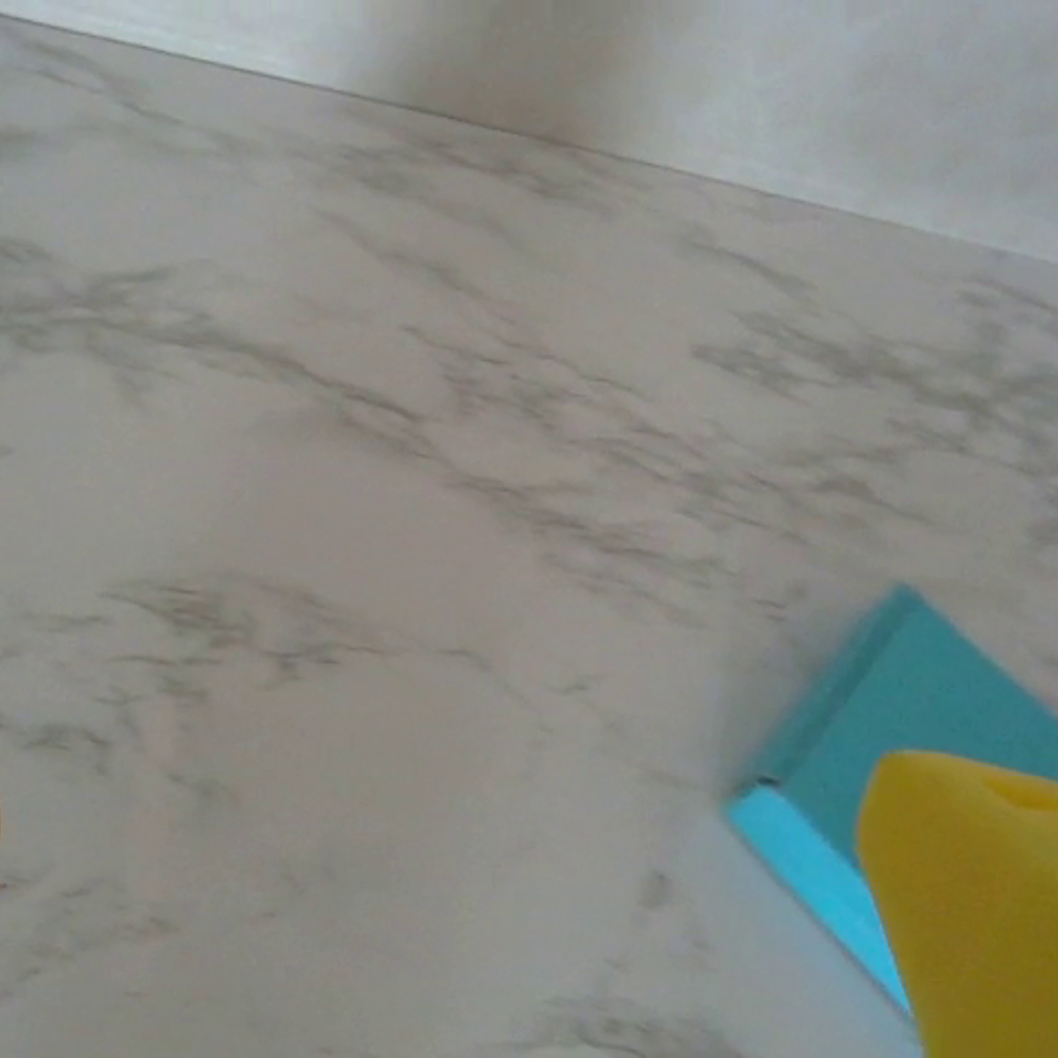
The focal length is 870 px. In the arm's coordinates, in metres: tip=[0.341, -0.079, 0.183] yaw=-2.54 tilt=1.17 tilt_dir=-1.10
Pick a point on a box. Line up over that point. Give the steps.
Box: pixel (907, 695)
Where the gripper would land: (238, 1000)
Error right in the picture ≈ 0.226 m
Error up in the picture ≈ 0.106 m
Picture right, in the arm's axes = (cos(yaw), sin(yaw)) = (cos(-2.54), sin(-2.54)) = (-0.824, -0.566)
Picture up, in the arm's axes = (-sin(yaw), cos(yaw)) = (0.566, -0.824)
Move = error right · picture right + error up · picture up = 0.226 · (-0.824, -0.566) + 0.106 · (0.566, -0.824) = (-0.126, -0.215) m
Goal = tip + move = (0.341, -0.079) + (-0.126, -0.215) = (0.215, -0.294) m
Length of the move = √((-0.126)² + (-0.215)²) = 0.249 m
Lined up before moving (within 0.02 m)? 0.249 ≥ 0.02, so no
